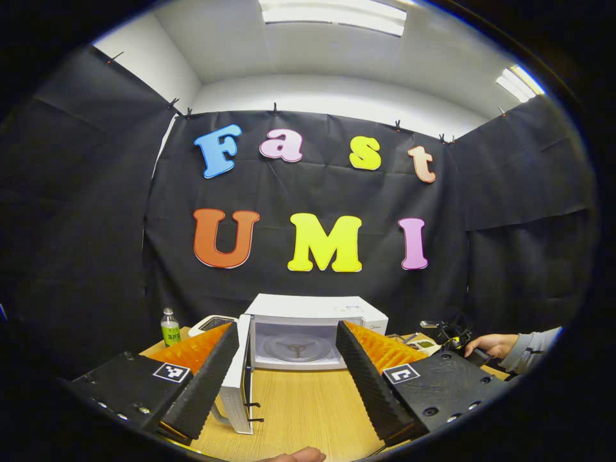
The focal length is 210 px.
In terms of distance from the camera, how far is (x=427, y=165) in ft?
3.55

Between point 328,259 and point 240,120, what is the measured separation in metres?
1.00

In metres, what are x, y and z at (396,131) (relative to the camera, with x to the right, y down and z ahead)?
(0.597, -0.743, 1.112)

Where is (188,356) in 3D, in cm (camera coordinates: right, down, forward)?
(-6.7, 8.3, 8.2)

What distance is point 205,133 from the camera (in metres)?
0.94

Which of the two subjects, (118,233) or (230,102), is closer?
(118,233)

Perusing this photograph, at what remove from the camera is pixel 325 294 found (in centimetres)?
90.3

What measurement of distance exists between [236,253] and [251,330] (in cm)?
46.2

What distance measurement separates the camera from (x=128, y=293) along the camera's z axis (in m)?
0.63

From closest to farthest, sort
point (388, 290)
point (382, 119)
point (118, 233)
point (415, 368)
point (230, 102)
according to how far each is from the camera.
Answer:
point (415, 368)
point (118, 233)
point (388, 290)
point (382, 119)
point (230, 102)

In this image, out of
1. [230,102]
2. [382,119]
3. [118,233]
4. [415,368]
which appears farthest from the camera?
[230,102]

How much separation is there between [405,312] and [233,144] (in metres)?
1.37

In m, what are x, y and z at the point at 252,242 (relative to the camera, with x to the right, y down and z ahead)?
(-0.248, 0.060, 0.893)

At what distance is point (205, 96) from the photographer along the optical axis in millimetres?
1480

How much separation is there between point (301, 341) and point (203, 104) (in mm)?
2281

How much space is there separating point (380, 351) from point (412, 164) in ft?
4.13

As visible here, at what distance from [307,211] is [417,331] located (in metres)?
0.97

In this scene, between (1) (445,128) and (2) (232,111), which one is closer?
(2) (232,111)

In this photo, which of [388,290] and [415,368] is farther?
[388,290]

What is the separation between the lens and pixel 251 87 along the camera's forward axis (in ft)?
5.03

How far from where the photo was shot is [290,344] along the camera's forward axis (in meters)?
0.62

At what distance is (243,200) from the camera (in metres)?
0.92

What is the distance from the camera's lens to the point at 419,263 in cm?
95.1
